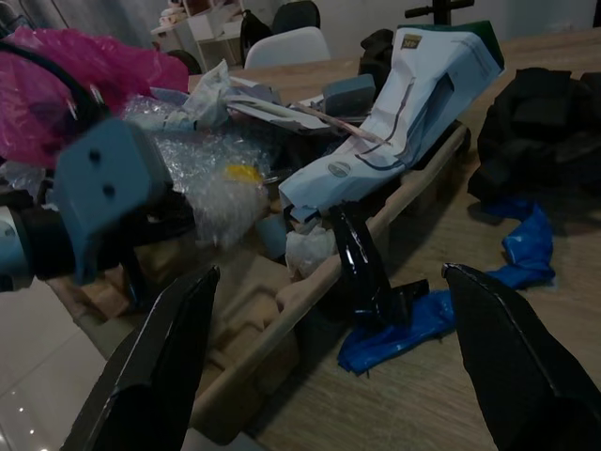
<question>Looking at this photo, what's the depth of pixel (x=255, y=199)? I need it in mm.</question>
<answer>289 mm</answer>
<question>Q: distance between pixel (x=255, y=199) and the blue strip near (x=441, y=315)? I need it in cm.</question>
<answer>15 cm</answer>
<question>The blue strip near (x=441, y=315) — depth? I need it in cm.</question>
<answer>22 cm</answer>
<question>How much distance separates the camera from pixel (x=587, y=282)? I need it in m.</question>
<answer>0.22 m</answer>
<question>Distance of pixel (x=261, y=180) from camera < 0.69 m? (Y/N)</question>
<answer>Y</answer>
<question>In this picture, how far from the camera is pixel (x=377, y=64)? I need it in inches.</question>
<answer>15 in</answer>
